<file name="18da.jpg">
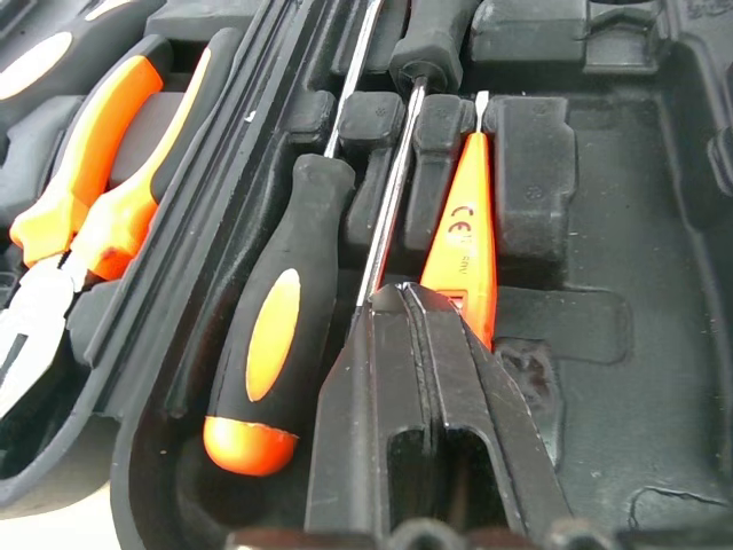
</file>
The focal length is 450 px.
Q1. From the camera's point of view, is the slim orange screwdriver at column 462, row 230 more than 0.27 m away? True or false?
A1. False.

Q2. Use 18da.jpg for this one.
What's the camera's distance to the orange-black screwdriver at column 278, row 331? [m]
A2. The orange-black screwdriver at column 278, row 331 sits about 0.102 m away.

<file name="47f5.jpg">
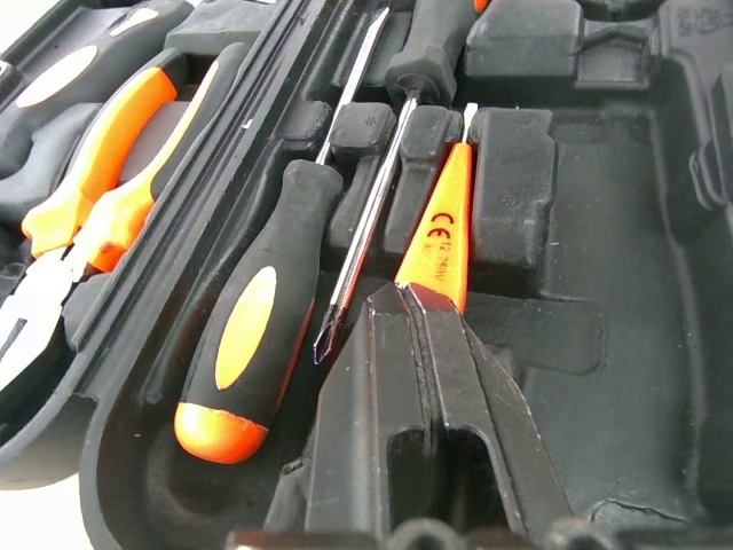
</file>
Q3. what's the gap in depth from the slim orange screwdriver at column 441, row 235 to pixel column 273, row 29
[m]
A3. Looks like 0.055 m.

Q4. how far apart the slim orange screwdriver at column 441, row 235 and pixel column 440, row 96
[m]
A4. Around 0.060 m, point to point.

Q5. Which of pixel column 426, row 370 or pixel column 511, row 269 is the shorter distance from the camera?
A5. Pixel column 426, row 370 is in front.

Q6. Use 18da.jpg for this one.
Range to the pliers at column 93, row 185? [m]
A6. It's roughly 0.141 m from the lens.

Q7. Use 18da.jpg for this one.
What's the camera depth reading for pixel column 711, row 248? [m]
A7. About 0.108 m.

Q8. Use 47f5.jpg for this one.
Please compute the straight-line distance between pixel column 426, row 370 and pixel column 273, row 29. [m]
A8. It's about 0.154 m.

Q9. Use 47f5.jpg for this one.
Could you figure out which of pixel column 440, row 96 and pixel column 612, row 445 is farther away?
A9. Pixel column 440, row 96, by depth.

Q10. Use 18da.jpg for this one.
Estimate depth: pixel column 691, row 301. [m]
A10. About 0.108 m.

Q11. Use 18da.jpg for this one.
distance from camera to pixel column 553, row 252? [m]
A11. Depth: 0.109 m.

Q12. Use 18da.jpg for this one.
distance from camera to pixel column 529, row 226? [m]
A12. About 0.109 m.

